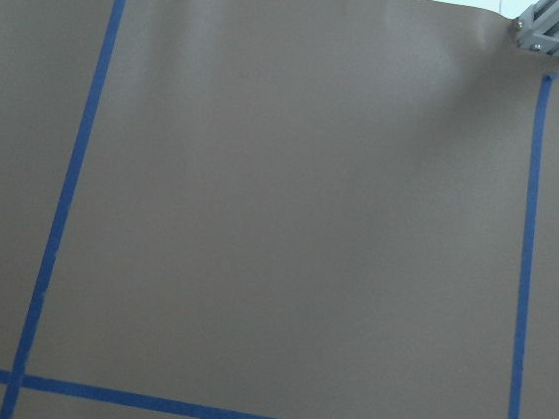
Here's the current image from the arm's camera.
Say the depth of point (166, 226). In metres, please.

0.379 metres

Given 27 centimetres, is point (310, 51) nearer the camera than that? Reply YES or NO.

NO

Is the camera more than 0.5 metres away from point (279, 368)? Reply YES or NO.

NO

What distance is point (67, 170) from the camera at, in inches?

14.9 inches

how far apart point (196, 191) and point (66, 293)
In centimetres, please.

13.1 centimetres

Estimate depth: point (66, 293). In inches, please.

14.2 inches

